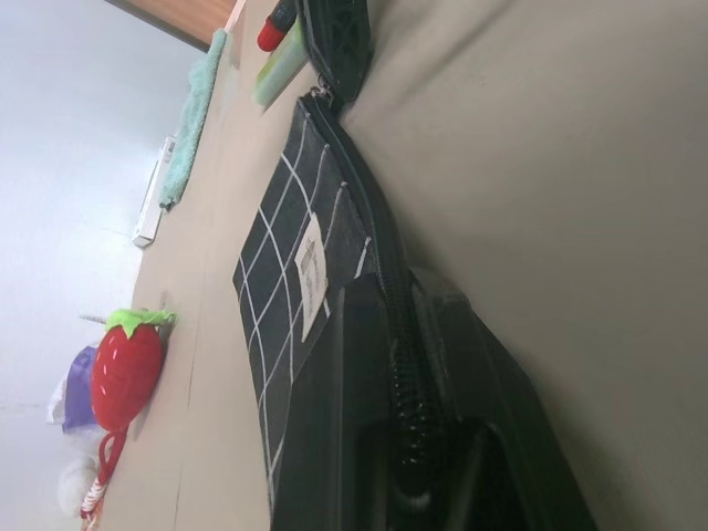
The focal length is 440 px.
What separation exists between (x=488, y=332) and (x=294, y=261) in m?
0.11

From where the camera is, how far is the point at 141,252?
0.77m

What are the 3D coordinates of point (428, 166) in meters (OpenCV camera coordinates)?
(0.025, -0.033, 0.143)

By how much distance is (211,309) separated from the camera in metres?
0.32

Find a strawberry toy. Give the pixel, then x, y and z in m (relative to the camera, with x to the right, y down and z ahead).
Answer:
[123, 372], at (-0.200, 0.090, 0.377)

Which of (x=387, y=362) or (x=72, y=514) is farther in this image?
(x=72, y=514)

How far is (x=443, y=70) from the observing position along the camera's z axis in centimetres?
15.3

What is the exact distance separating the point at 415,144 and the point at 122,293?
69.8 cm

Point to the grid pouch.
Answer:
(320, 321)

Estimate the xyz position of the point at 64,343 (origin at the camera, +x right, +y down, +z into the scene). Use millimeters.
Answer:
(-421, 110, 632)

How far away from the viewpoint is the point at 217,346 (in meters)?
0.28

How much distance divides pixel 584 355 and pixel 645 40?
0.227 feet

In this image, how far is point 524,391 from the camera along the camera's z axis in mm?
68

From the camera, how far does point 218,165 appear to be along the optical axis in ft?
1.46

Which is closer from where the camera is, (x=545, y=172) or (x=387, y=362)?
(x=387, y=362)

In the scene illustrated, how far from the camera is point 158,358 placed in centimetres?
39.5

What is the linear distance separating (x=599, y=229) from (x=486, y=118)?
54 millimetres

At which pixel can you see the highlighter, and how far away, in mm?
(278, 70), 313 mm

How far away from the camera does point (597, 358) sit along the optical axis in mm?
80

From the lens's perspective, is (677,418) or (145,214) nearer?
(677,418)
